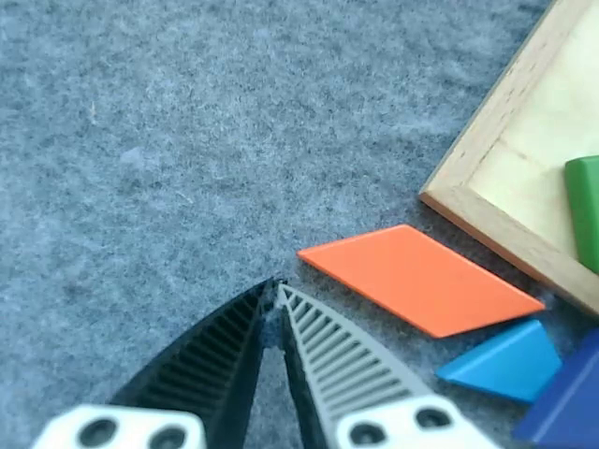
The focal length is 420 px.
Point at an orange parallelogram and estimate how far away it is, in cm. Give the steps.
Position in the image: (396, 266)
Edge pixels: (399, 317), (441, 245)
Apparent span = sqrt((441 - 399)^2 + (317 - 245)^2) = 83 px
Real span: about 2.4 cm
Distance = focal length * real span / apparent span = 420 * 2.4 / 83 = 12.1 cm
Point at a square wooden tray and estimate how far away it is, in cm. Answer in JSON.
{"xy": [496, 184], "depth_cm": 13.3}
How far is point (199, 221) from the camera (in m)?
0.13
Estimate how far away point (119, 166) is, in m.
0.13
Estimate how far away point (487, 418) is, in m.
0.13
